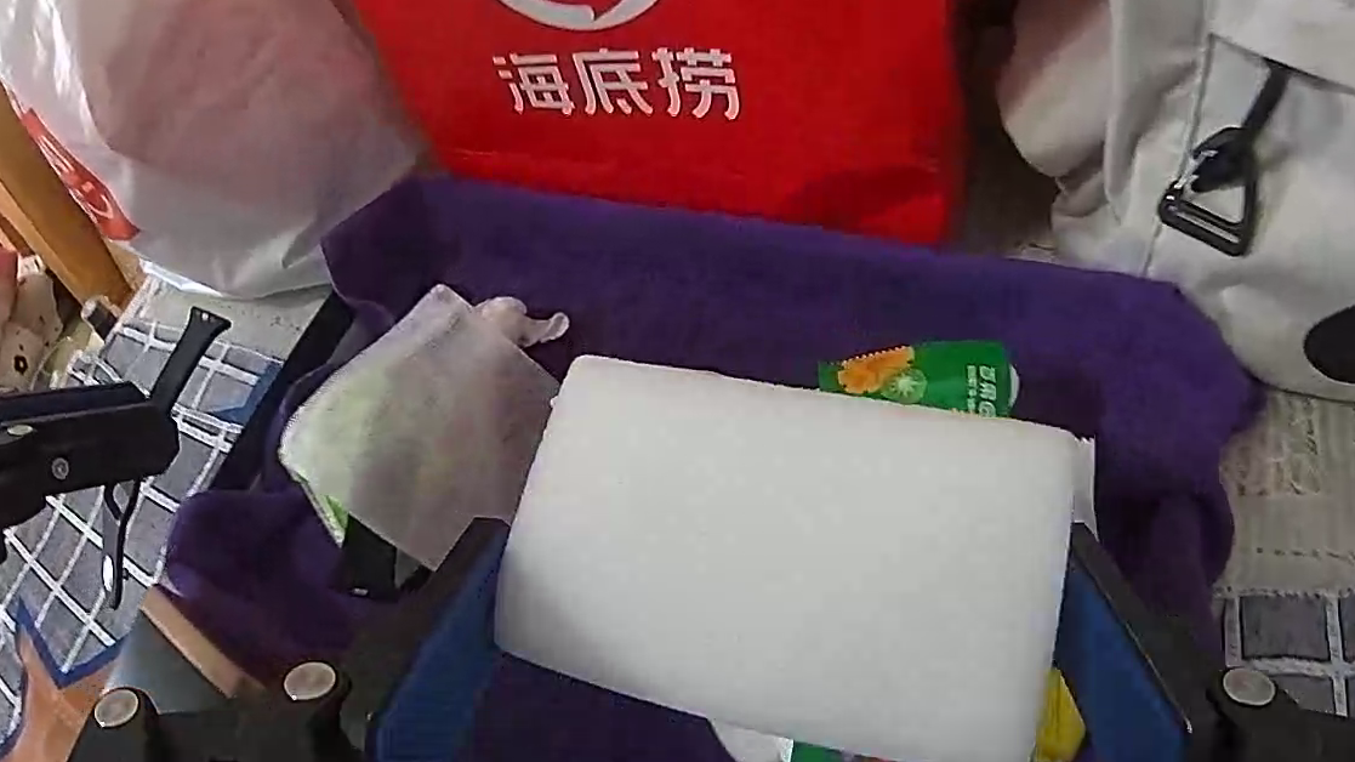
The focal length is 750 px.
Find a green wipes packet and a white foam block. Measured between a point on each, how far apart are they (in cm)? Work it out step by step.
Green wipes packet: at (969, 377), depth ≈ 19.4 cm
White foam block: at (827, 569), depth ≈ 9.8 cm
Gap across the image ≈ 4.8 cm
Depth gap = 19.4 - 9.8 = 9.6 cm
Distance = sqrt(gap across the image^2 + depth gap^2) = sqrt(4.8^2 + 9.6^2) = 10.7 cm
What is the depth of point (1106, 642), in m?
0.084
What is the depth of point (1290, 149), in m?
0.183
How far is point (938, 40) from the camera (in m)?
0.207
